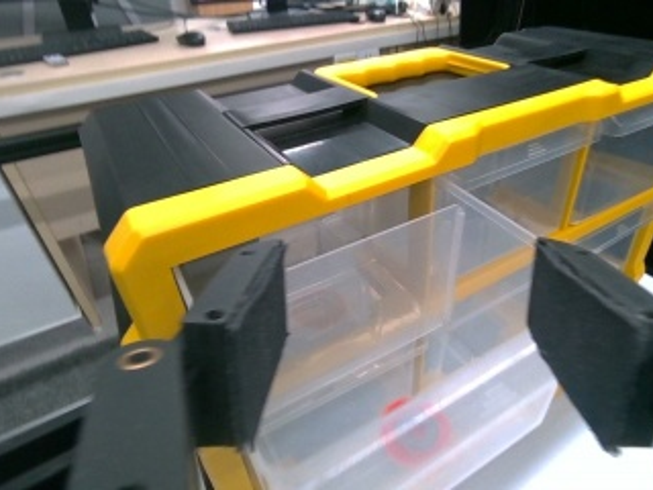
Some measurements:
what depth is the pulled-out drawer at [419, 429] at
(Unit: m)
Approx. 0.148 meters.
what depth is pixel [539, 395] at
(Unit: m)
Approx. 0.171 meters.
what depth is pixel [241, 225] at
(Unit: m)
Approx. 0.158 meters.
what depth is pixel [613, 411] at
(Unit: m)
Approx. 0.071 meters.
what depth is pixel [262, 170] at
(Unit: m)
Approx. 0.171 meters.
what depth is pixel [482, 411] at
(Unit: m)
Approx. 0.160 meters.
